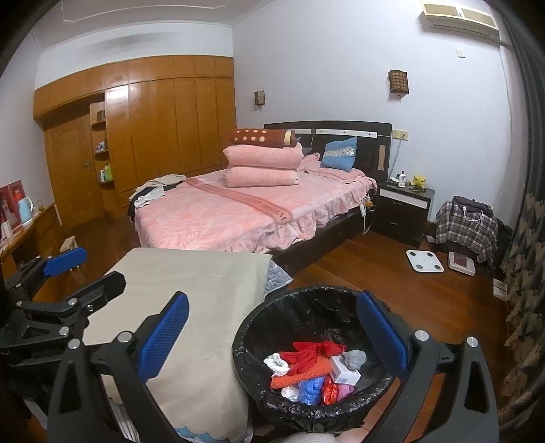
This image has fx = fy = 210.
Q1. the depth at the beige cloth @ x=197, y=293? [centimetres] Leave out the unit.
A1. 52.9

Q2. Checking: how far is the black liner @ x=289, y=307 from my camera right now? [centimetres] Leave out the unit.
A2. 48.6

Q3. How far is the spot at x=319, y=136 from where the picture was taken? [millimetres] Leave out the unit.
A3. 2279

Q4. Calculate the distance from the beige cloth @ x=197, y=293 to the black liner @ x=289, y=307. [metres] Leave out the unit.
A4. 0.251

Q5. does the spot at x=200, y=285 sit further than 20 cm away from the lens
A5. Yes.

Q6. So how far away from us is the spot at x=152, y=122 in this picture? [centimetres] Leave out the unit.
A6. 253.4

